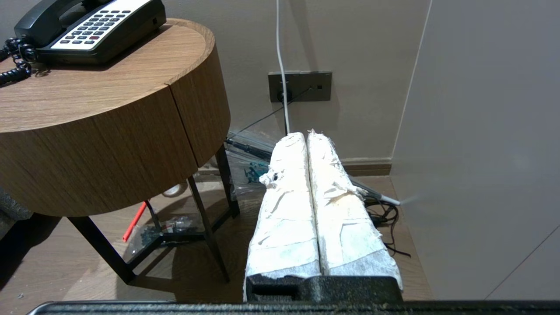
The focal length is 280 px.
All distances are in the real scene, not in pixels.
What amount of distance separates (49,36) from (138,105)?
0.24 meters

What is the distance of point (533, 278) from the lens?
1.278 ft

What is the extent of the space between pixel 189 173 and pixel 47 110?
0.20m

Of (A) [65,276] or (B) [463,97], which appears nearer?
(B) [463,97]

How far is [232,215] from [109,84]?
1.983 ft

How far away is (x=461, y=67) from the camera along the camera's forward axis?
1.735ft

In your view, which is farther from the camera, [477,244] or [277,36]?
[277,36]

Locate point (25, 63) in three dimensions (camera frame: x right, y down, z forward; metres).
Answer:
(-0.384, -0.145, 0.421)

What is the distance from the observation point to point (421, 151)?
0.73 metres

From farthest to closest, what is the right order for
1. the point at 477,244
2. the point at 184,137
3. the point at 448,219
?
1. the point at 448,219
2. the point at 477,244
3. the point at 184,137

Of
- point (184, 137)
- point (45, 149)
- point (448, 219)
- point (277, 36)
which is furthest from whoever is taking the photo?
point (277, 36)

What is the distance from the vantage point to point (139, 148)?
1.224ft

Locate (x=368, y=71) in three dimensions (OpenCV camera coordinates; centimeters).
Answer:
(23.8, -23.5, 75.6)

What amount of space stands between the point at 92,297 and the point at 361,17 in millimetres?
1006

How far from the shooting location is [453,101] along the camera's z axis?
1.840ft

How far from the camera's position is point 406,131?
831mm

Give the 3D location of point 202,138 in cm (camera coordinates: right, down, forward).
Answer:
(-12.4, -3.2, 45.1)

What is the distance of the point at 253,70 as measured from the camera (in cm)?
76.4

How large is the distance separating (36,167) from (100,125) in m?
0.10

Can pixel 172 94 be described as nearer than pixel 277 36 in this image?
Yes

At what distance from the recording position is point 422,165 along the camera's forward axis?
0.72 m

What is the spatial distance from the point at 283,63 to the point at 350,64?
177mm

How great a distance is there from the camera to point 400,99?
815mm
